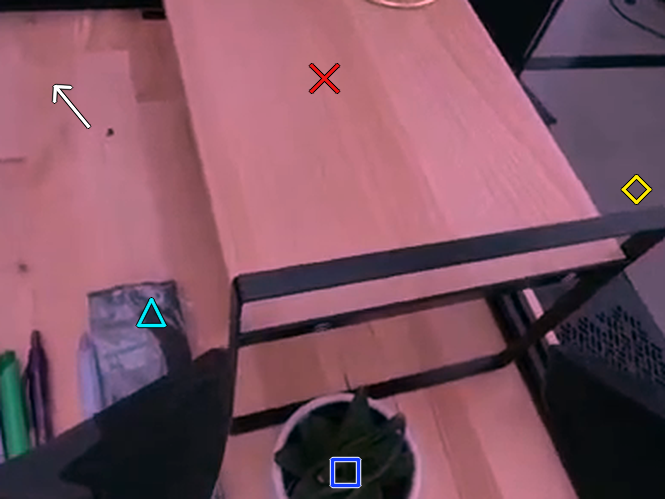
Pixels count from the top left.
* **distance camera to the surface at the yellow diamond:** 1778 mm
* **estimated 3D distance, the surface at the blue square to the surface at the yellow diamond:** 1827 mm
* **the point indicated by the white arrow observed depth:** 469 mm
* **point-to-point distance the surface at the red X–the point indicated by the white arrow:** 281 mm
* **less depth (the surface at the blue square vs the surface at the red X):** the surface at the blue square
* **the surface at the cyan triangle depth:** 359 mm
